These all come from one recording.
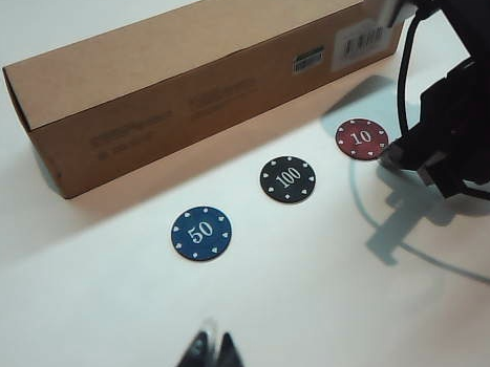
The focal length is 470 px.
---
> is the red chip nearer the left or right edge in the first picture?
right
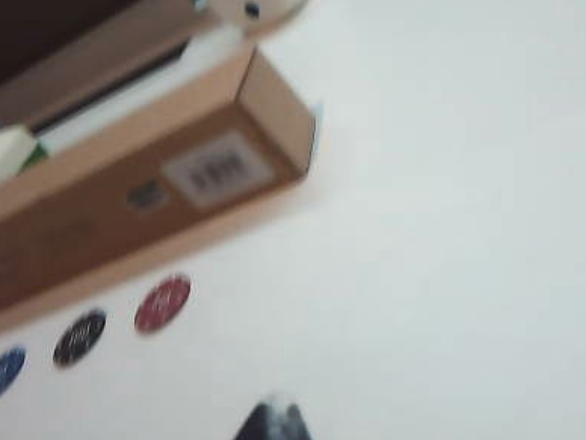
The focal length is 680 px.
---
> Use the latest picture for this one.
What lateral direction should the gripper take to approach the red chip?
left
